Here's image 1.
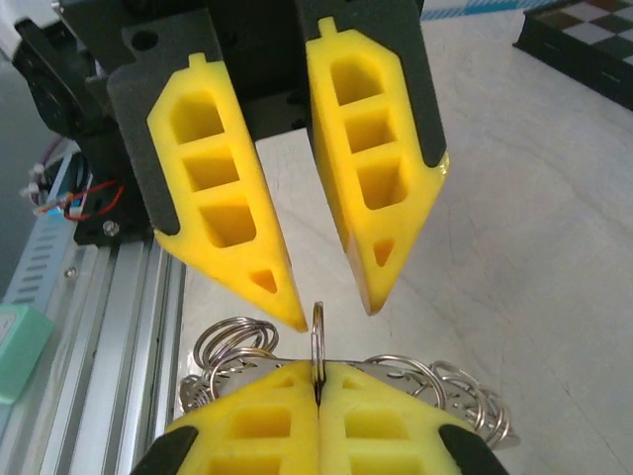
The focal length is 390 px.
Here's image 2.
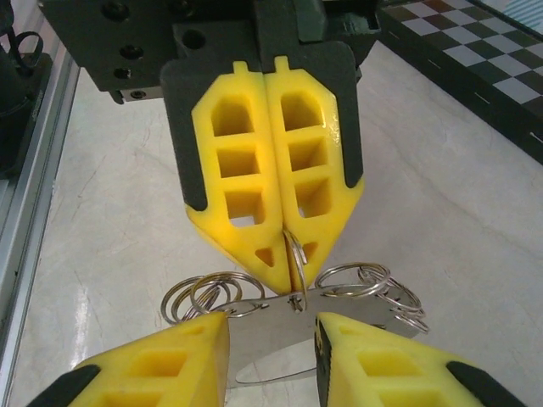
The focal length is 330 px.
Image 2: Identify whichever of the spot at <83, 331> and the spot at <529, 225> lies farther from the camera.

Comparing the spot at <529, 225> and the spot at <83, 331>, the more distant object is the spot at <529, 225>.

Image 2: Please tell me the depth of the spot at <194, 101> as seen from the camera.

The estimated depth of the spot at <194, 101> from the camera is 3.4 in.

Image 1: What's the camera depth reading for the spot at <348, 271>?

The spot at <348, 271> has a depth from the camera of 12.3 in.

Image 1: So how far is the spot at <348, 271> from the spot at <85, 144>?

In the real scene, the spot at <348, 271> and the spot at <85, 144> are separated by 10.0 in, point to point.

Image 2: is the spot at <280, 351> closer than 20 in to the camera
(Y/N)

Y.

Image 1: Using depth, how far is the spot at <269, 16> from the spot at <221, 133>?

Measured in 3D, the distance from the spot at <269, 16> to the spot at <221, 133> is 1.3 in.

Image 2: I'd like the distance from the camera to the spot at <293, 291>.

The camera sees the spot at <293, 291> at a depth of 3.9 in.

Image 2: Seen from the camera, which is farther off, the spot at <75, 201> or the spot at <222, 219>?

Seen from the camera, of the spot at <75, 201> and the spot at <222, 219> the further one is the spot at <75, 201>.

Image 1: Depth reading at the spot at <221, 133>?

The picture puts the spot at <221, 133> at a depth of 3.7 in.

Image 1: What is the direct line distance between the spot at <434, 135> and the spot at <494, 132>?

The distance from the spot at <434, 135> to the spot at <494, 132> is 14.6 in.

